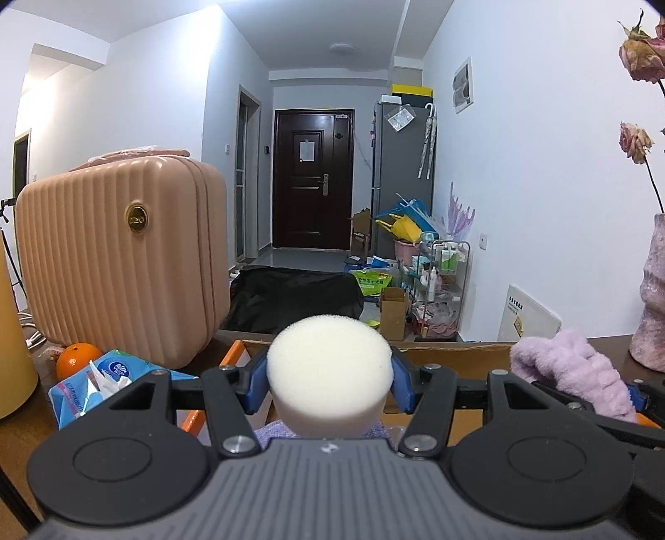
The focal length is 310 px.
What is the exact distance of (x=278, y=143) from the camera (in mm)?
4291

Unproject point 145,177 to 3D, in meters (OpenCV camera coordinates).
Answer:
(-0.170, -0.092, 0.238)

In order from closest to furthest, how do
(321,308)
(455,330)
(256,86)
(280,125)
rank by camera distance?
(321,308)
(455,330)
(256,86)
(280,125)

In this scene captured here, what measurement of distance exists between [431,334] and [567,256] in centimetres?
121.0

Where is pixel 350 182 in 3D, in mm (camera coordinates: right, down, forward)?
(289, -1380, 4400)

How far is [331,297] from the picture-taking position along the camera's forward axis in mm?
1067

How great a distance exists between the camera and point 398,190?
2698mm

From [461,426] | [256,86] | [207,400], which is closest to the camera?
[207,400]

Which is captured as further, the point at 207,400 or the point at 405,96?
the point at 405,96

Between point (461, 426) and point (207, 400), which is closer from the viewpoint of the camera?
point (207, 400)

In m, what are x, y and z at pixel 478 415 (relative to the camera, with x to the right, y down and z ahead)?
(0.145, 0.136, 0.260)

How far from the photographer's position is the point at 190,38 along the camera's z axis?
194.0 centimetres

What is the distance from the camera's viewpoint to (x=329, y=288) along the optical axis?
1075 mm

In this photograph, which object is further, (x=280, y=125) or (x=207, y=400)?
(x=280, y=125)

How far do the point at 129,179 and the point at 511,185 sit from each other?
1.473 meters

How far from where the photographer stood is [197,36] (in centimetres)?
193.6

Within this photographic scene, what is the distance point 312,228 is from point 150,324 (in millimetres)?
4420

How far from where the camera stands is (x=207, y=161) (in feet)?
7.787

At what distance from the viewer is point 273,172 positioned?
4.418 meters

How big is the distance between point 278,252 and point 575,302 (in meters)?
4.031

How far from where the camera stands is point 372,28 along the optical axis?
2435 millimetres

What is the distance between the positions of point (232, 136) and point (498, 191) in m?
2.575

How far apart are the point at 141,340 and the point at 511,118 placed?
1.600 metres
